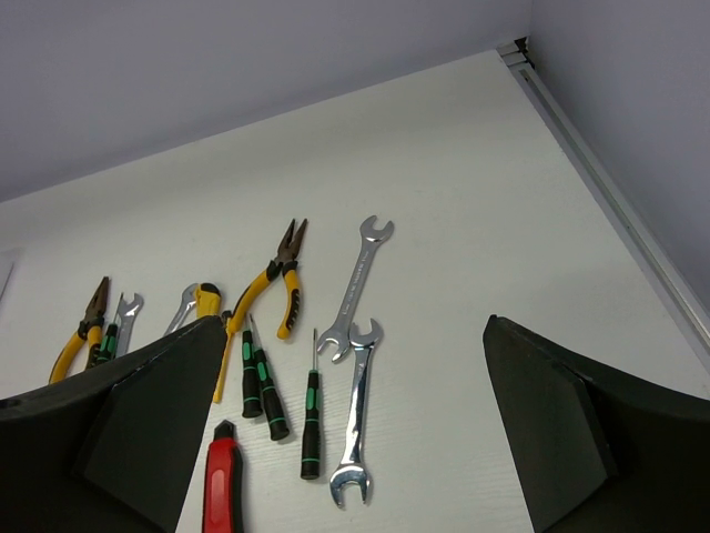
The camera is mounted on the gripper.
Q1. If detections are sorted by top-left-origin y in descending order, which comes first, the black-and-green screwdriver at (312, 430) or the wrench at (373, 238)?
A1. the black-and-green screwdriver

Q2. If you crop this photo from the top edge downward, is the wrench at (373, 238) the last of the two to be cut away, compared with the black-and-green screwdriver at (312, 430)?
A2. no

